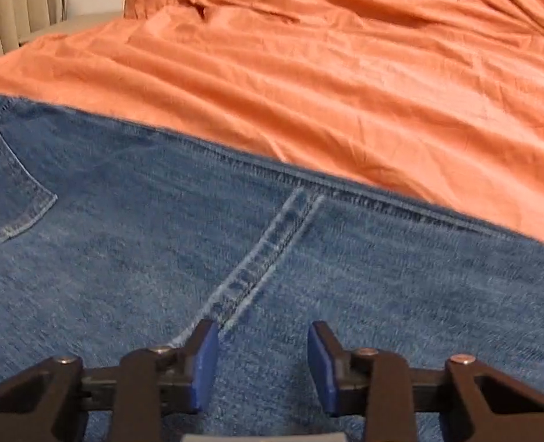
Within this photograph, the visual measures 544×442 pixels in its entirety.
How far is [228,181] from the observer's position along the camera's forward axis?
0.289 meters

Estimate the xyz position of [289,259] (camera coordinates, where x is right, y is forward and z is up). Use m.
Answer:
(0.009, 0.232, -0.020)

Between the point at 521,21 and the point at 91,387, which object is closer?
the point at 91,387

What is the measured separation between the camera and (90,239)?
0.245 metres

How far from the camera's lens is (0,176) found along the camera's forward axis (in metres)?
0.296

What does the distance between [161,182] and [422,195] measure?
0.579 feet

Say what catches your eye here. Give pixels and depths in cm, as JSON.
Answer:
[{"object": "orange bed", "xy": [386, 67], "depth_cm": 49.0}, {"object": "folded jeans", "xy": [269, 277], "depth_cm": 22.2}]

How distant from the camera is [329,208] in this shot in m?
0.264

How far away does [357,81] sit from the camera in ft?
1.386

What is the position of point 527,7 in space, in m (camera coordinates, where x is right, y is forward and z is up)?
(0.460, 0.614, 0.383)

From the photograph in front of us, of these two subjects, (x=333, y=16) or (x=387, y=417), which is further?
(x=333, y=16)

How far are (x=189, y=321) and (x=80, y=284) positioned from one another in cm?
6.6

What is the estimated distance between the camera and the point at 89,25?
49.09 inches

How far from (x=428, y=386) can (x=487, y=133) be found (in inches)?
11.86

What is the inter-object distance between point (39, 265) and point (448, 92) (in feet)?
1.390

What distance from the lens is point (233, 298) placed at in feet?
0.695

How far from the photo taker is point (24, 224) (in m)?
0.253

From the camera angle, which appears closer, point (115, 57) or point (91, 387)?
point (91, 387)
